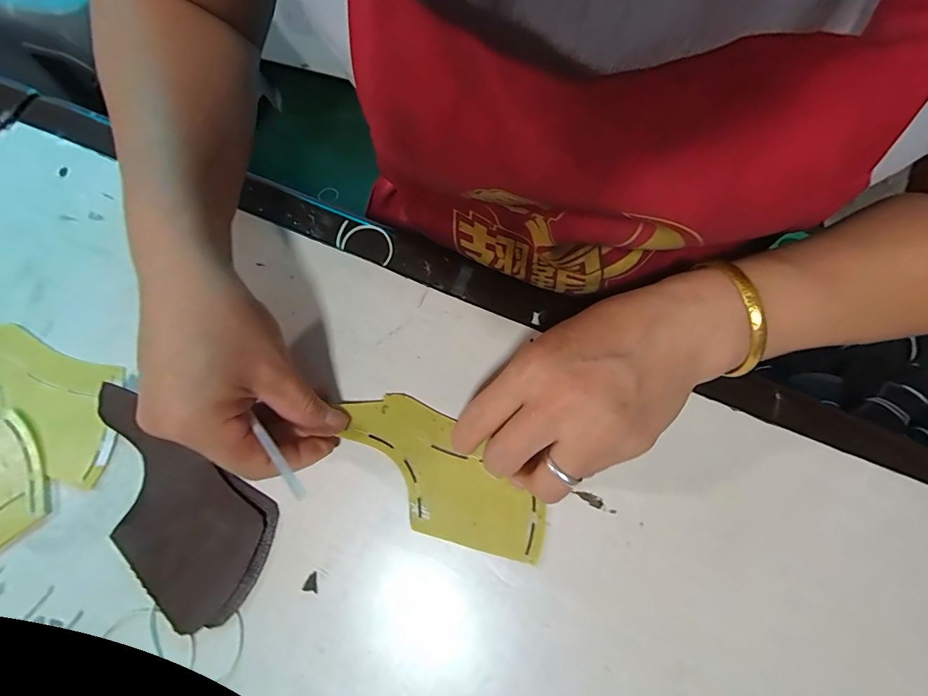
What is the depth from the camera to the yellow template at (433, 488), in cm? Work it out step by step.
Opposite edges: (355, 401), (529, 564)
Physical span across the view: about 14.4 cm
Apparent span = sqrt((529 - 355)^2 + (564 - 401)^2) = 238 px
Focal length: about 410 px
Depth = focal length * physical span / apparent span = 410 * 14.4 / 238 = 24.8 cm
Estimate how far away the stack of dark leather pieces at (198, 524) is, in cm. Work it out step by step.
Opposite edges: (97, 403), (273, 539)
Physical span across the view: about 13.3 cm
Apparent span = sqrt((273 - 97)^2 + (539 - 403)^2) = 222 px
Depth = focal length * physical span / apparent span = 410 * 13.3 / 222 = 24.6 cm
